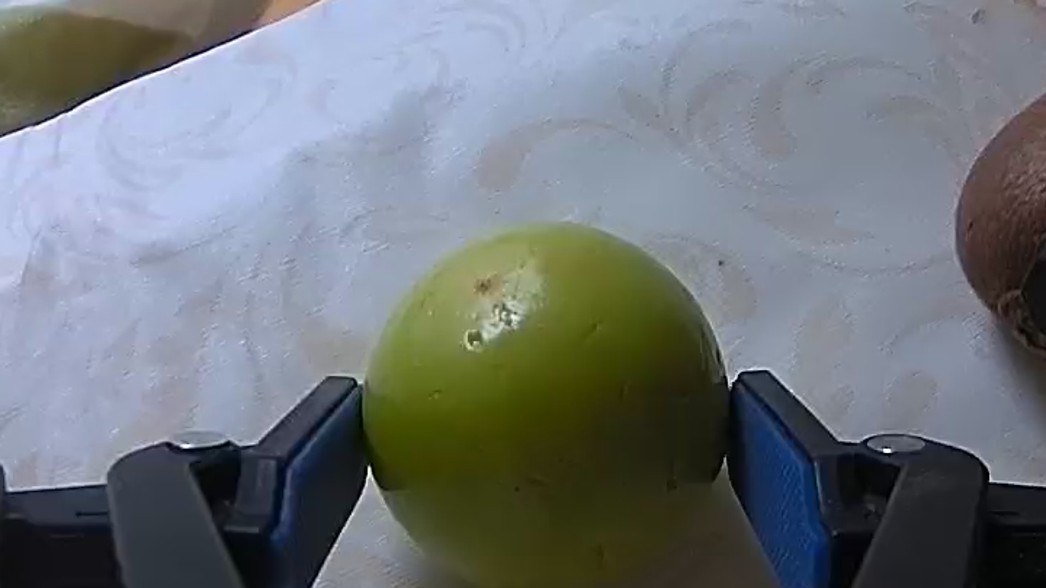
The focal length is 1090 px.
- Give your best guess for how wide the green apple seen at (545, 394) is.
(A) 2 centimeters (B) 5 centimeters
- B
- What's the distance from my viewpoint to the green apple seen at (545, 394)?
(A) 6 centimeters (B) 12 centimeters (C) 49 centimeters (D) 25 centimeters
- B
